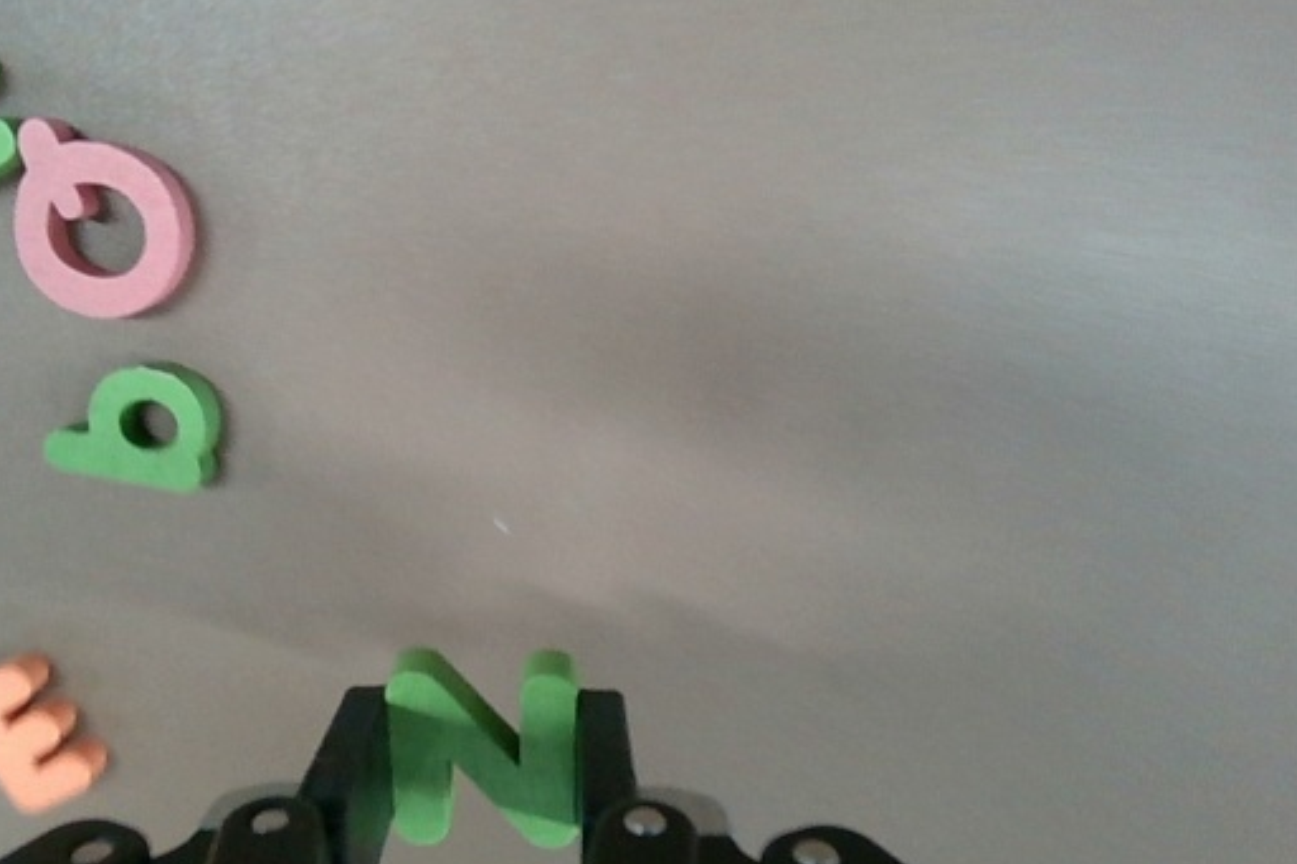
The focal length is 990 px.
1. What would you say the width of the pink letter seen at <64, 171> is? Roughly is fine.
roughly 33 millimeters
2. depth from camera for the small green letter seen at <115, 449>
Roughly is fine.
roughly 194 millimeters
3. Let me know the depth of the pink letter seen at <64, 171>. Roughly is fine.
roughly 180 millimeters
